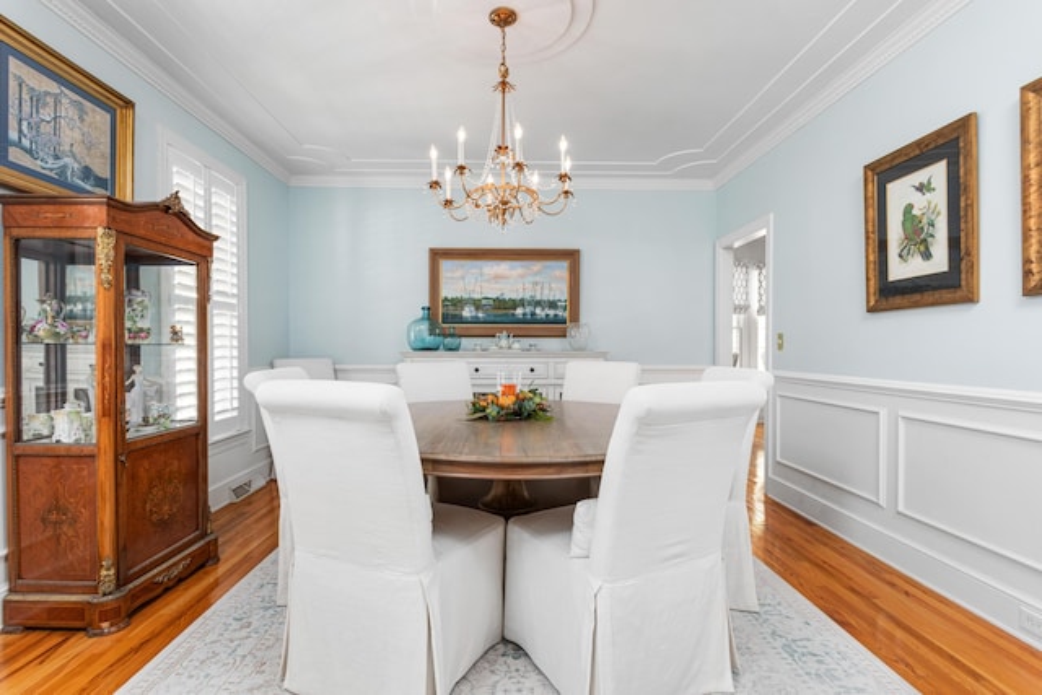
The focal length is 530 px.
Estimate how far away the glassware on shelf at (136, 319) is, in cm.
231.7
